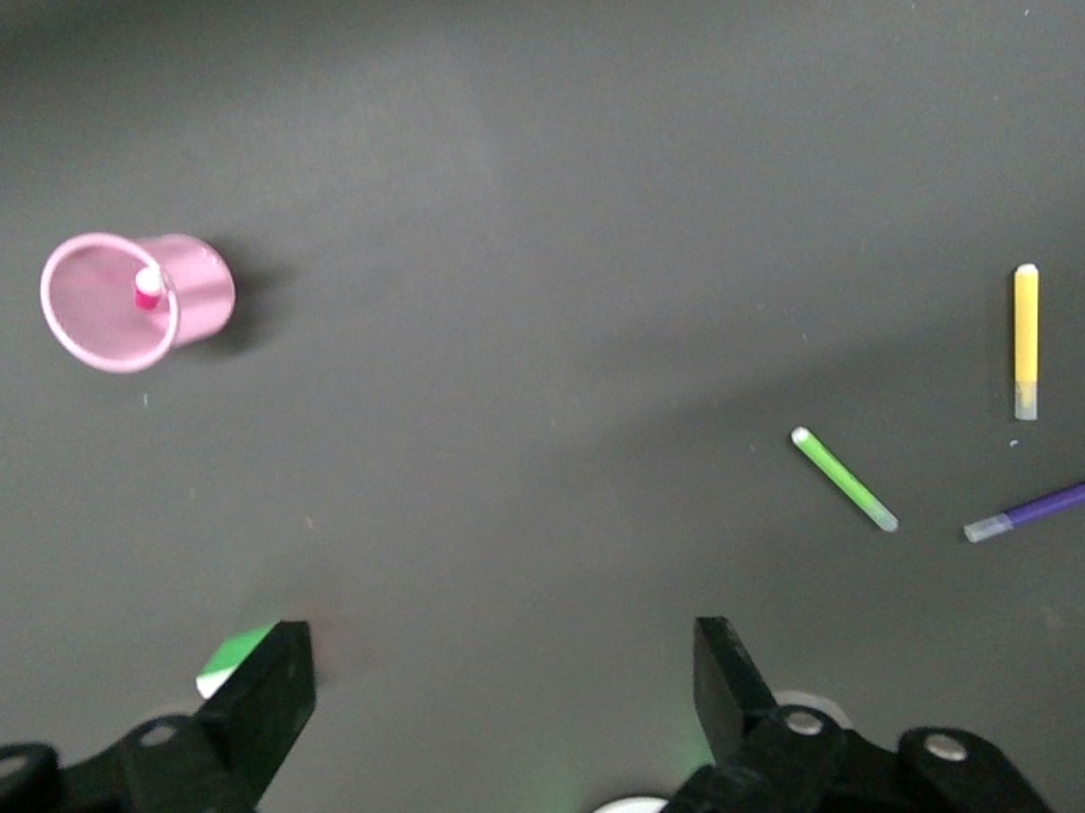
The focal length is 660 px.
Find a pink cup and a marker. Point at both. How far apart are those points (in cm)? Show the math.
Pink cup: at (114, 326), depth ≈ 47.9 cm
Marker: at (804, 439), depth ≈ 56.2 cm
Difference across the image ≈ 54.5 cm
Depth difference = 56.2 - 47.9 = 8.3 cm
Total distance = sqrt(difference across the image^2 + depth difference^2) = sqrt(54.5^2 + 8.3^2) = 55.1 cm
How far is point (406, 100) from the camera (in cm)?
48.8
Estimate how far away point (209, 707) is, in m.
0.12
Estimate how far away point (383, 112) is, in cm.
49.1
